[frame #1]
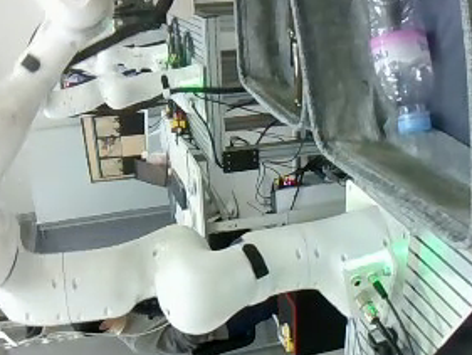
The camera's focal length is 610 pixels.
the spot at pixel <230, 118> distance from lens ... 7.9 feet
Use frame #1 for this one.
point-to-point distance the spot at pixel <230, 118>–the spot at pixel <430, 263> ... 5.2 feet
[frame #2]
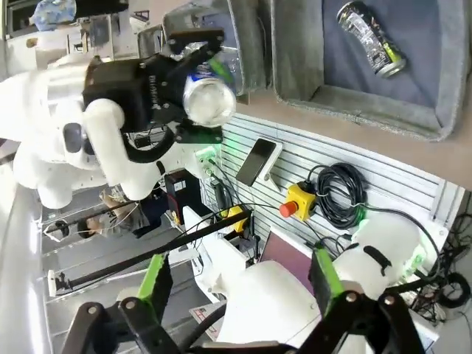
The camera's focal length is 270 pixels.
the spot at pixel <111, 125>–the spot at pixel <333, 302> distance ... 0.7 feet
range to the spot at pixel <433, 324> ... 1.5 feet
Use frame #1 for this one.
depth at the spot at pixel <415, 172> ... 1.8 feet
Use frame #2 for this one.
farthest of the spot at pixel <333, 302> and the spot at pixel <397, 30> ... the spot at pixel <397, 30>
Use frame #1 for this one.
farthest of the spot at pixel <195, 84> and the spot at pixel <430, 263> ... the spot at pixel <195, 84>
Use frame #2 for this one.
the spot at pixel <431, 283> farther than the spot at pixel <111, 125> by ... 0.7 feet
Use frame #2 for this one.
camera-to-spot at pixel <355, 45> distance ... 1.1 feet
